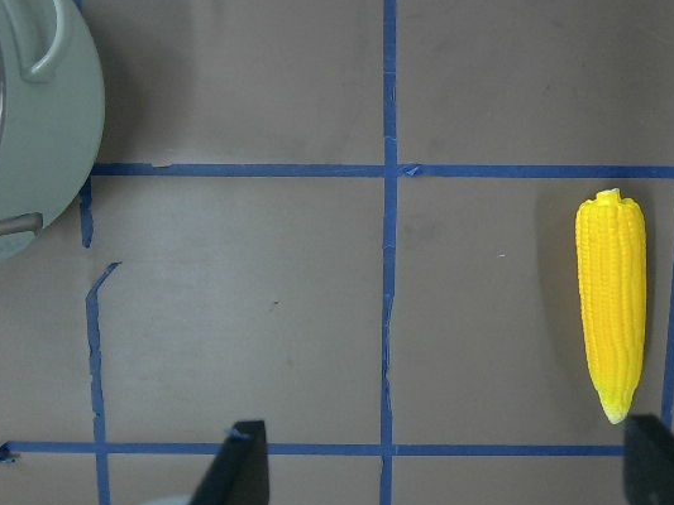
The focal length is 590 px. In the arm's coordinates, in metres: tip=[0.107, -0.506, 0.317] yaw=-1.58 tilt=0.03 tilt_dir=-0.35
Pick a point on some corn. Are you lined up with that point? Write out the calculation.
Corn: at (611, 230)
Where the gripper would land: (412, 263)
Offset right in the picture ≈ 0.144 m
Offset up in the picture ≈ 0.027 m
Picture right, in the arm's axes = (cos(yaw), sin(yaw)) = (cos(-1.58), sin(-1.58)) = (-0.009, -1.000)
Picture up, in the arm's axes = (-sin(yaw), cos(yaw)) = (1.000, -0.009)
Move = offset right × picture right + offset up × picture up = 0.144 × (-0.009, -1.000) + 0.027 × (1.000, -0.009) = (0.026, -0.144) m
Goal = tip + move = (0.107, -0.506) + (0.026, -0.144) = (0.133, -0.650) m
Length of the move = √(0.026² + (-0.144)²) = 0.146 m
Lined up (within 0.02 m)? 0.146 ≥ 0.02, so no
